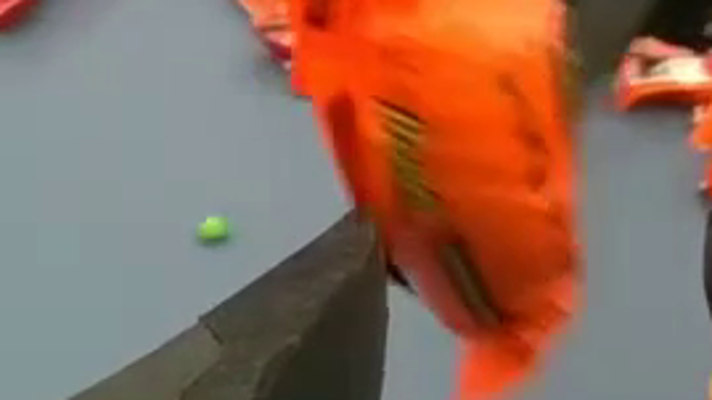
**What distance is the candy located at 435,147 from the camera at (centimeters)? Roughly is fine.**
10 cm.

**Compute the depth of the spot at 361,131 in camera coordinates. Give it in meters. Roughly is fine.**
0.10 m.

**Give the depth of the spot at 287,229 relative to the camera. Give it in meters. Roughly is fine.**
0.40 m.

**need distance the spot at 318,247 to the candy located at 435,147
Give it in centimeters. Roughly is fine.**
2 cm.

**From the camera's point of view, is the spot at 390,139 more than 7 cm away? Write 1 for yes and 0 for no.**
1

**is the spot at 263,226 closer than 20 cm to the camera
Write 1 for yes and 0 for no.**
0

